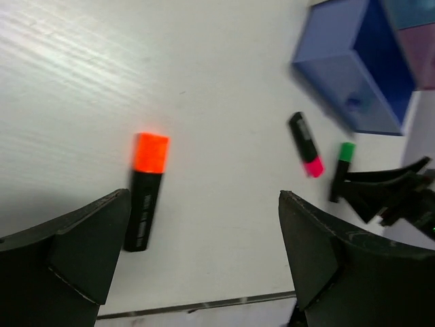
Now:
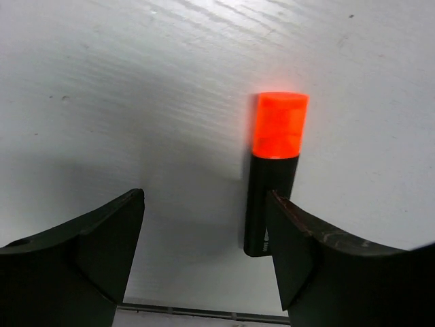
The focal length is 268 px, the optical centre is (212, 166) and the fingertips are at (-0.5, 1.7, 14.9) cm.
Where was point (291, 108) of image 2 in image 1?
[159, 142]
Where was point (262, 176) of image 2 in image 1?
[142, 185]
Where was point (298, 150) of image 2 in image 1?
[163, 169]
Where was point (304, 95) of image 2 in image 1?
[166, 137]
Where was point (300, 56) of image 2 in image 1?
[161, 114]
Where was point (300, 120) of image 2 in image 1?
[165, 151]
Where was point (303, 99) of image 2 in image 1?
[166, 138]
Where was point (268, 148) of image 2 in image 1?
[146, 166]
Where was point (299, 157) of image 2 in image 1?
[165, 174]
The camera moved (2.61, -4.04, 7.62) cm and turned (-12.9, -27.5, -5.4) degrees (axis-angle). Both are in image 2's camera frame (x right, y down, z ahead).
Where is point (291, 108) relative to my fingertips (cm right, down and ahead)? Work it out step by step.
In image 1: (159, 142)
Lens distortion: small
Without the rotation = (159, 142) rotated by (12.9, 27.5, 5.4) degrees = (297, 77)
Parallax in y = 77 - 108 = -31 px
Pixels from centre = 77 - 166 = -89 px
Depth = (focal length * move down - pixels from centre * move ahead) / parallax = (268 * (-4.04) - (-89) * 7.62) / (-31) = (-1082.72 - (-678.18)) / (-31) = -404.54 / (-31) = 13.0 cm
Right of the camera = (x - centre x) * depth / focal length = (291 - 212) * 13.0 / 268 = 3.8 cm
Down from the camera = (y - centre y) * depth / focal length = (108 - 166) * 13.0 / 268 = -2.8 cm
From the fingertips = (right, down, depth) - fingertips = (3.8, -2.8, 13.0) - (-0.5, 1.7, 14.9) = (4.3, -4.5, -1.9) cm
Is that point where the fingertips would close? no
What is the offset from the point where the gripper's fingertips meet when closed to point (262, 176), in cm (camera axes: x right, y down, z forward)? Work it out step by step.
In image 1: (142, 185)
Lens distortion: small
Without the rotation = (142, 185) rotated by (12.9, 27.5, 5.4) degrees = (275, 123)
Parallax in y = 123 - 176 = -53 px
Pixels from centre = 123 - 166 = -43 px
Depth = (focal length * move down - pixels from centre * move ahead) / parallax = (268 * (-4.04) - (-43) * 7.62) / (-53) = (-1082.72 - (-327.66)) / (-53) = -755.06 / (-53) = 14.2 cm
Right of the camera = (x - centre x) * depth / focal length = (262 - 212) * 14.2 / 268 = 2.6 cm
Down from the camera = (y - centre y) * depth / focal length = (176 - 166) * 14.2 / 268 = 0.5 cm
From the fingertips = (right, down, depth) - fingertips = (2.6, 0.5, 14.2) - (-0.5, 1.7, 14.9) = (3.1, -1.2, -0.7) cm
Is that point where the fingertips would close? maybe
